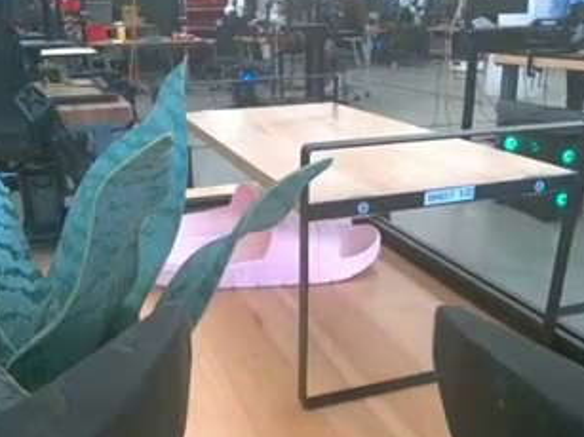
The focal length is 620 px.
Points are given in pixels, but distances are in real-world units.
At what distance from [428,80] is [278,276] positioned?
3689 mm

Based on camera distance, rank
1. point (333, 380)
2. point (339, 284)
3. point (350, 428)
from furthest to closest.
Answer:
point (339, 284), point (333, 380), point (350, 428)

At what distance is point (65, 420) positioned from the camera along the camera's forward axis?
0.06 m

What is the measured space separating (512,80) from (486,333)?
3.85 metres

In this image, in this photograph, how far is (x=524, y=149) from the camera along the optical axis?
0.49 m

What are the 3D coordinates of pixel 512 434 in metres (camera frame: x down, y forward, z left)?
(0.028, 0.081, -0.029)

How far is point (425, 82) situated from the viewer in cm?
404.4

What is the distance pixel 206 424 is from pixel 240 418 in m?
0.02

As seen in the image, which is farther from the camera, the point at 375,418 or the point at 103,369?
the point at 375,418

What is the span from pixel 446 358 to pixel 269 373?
1.207 feet

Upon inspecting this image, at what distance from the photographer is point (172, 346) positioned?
87 millimetres

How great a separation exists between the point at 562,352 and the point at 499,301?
0.245 ft

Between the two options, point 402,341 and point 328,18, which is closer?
point 402,341

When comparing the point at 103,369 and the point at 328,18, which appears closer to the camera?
the point at 103,369

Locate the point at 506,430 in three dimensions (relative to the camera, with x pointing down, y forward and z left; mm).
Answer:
(28, 82, -28)

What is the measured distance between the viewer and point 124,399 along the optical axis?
0.07 m

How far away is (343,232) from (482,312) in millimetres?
187

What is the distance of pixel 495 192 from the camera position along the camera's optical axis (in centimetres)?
41.5

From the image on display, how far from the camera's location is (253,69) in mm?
4069

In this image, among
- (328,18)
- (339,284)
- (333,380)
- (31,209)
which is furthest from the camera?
(328,18)

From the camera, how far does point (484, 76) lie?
3.78 meters

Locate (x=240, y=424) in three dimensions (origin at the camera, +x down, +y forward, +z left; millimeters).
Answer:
(134, 396, 34)

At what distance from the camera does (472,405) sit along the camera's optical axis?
9.1 centimetres
